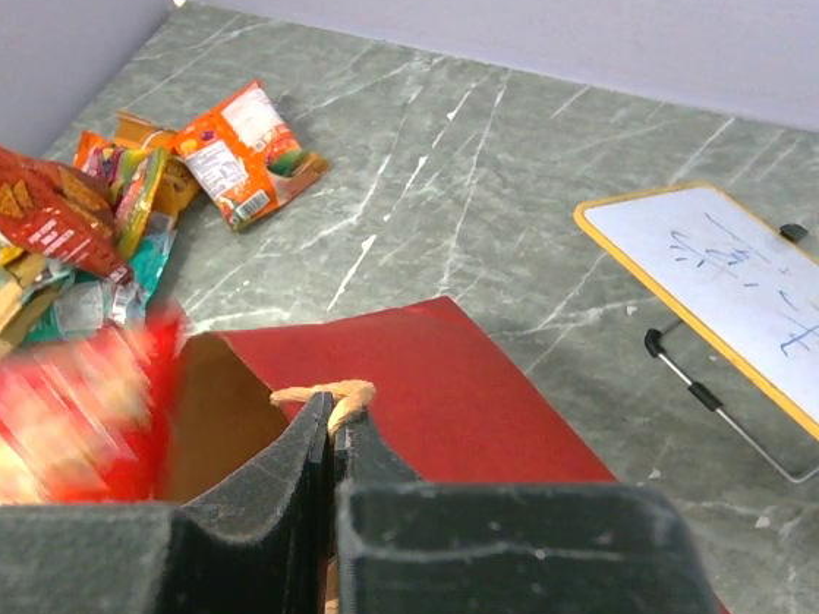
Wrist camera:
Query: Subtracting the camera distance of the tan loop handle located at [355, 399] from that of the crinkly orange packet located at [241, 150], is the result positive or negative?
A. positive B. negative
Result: A
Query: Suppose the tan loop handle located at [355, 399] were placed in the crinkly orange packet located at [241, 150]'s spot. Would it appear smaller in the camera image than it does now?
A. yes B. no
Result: A
